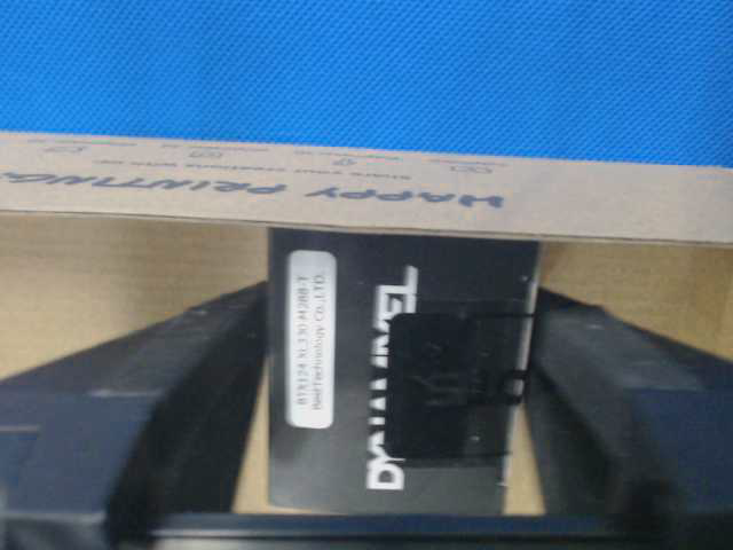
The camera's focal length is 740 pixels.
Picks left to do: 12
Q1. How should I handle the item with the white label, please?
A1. Grip it gently by its opposite sides so that it isn't crushed.

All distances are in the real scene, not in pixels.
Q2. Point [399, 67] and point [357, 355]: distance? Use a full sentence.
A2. From point [399, 67] to point [357, 355] it is 0.068m.

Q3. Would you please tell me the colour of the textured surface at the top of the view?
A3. Bright blue

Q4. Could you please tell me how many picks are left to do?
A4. There are 12 picks left to do.

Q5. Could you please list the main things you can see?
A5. Labelled box, cardboard box, textured surface, gripper jaws

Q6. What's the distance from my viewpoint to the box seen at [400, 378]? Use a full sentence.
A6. The distance between the lens and the box seen at [400, 378] is 0.130m.

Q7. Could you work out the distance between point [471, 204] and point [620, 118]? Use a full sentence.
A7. The estimated distance from point [620, 118] to point [471, 204] is 0.061m.

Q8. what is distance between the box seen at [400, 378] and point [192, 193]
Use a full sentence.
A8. A straight line from the box seen at [400, 378] to point [192, 193] would be 0.047m long.

